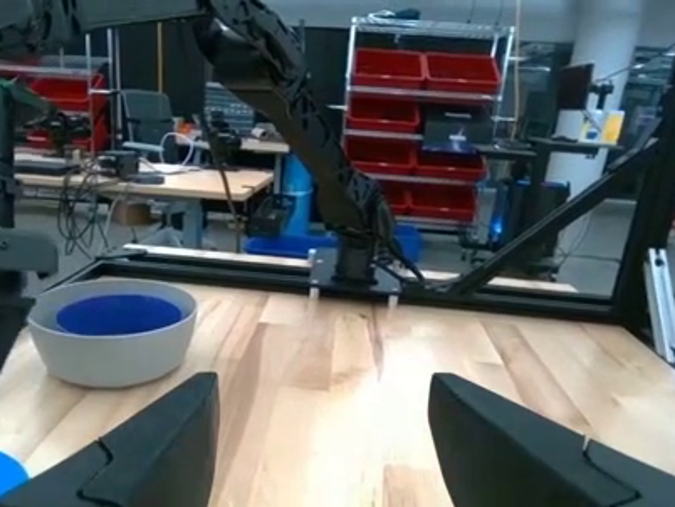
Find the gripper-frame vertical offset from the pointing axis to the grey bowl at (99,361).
147 millimetres down
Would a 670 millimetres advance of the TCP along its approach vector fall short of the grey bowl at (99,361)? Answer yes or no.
No
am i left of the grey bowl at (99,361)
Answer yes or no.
No
